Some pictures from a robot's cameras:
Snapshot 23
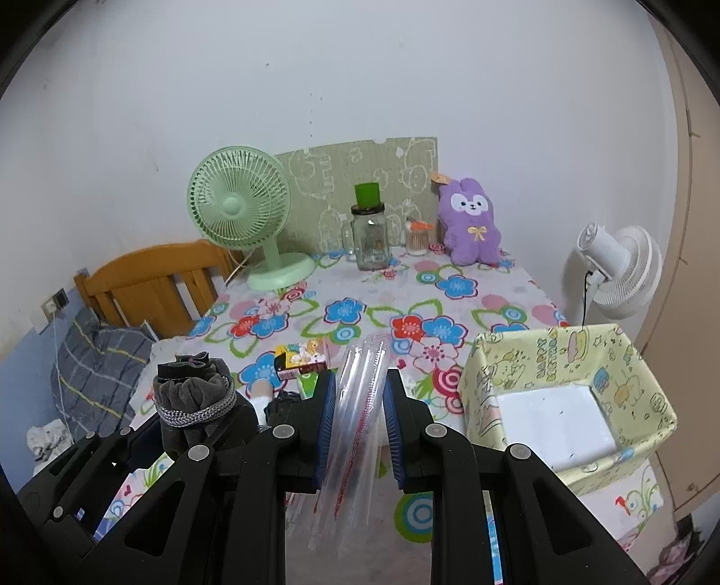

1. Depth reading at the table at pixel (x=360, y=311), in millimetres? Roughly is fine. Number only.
482
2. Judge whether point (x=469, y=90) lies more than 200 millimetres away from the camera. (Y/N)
Y.
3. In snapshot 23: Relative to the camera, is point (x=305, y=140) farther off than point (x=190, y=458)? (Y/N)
Y.
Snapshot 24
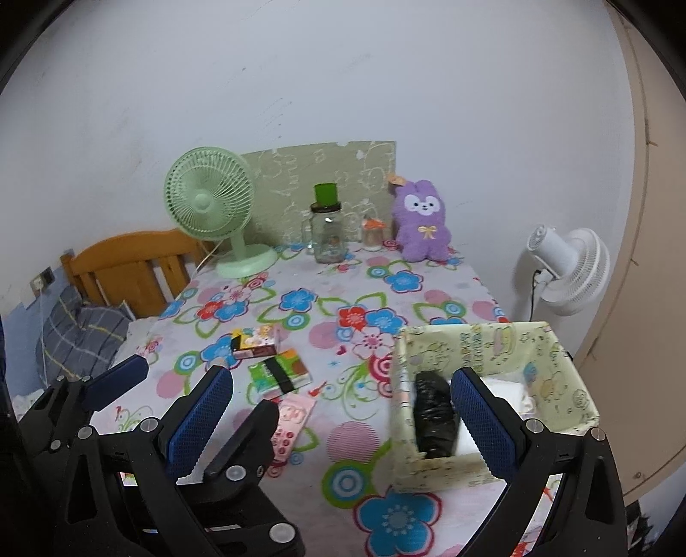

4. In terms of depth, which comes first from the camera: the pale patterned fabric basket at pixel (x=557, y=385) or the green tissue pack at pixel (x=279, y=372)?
pale patterned fabric basket
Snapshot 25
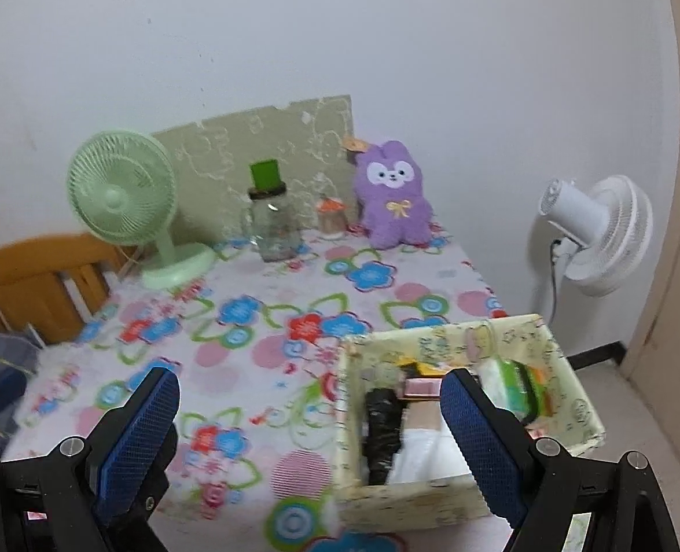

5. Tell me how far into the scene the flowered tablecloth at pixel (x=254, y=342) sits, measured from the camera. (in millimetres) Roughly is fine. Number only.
480
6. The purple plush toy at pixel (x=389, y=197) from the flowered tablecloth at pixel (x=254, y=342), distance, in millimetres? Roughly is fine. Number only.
361
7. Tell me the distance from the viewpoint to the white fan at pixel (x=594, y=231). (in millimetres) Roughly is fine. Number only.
629
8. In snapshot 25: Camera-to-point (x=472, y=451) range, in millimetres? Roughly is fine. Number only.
88
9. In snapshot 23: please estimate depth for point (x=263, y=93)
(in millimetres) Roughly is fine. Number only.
505
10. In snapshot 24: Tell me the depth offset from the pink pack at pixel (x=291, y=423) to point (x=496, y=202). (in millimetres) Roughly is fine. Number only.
387
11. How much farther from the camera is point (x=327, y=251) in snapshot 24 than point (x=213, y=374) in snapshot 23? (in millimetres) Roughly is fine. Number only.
510
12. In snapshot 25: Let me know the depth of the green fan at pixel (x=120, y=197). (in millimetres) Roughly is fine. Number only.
494
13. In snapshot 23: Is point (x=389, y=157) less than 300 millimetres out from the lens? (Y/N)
N.
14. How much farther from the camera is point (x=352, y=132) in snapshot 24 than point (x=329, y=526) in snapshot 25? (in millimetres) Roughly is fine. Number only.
340
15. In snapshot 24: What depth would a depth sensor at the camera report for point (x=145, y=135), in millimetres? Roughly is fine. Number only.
549
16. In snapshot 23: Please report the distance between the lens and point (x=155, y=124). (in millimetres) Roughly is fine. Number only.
514
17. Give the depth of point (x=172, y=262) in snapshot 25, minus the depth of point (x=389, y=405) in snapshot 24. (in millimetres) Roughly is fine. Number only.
380
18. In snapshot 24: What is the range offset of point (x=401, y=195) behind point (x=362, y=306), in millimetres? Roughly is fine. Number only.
140
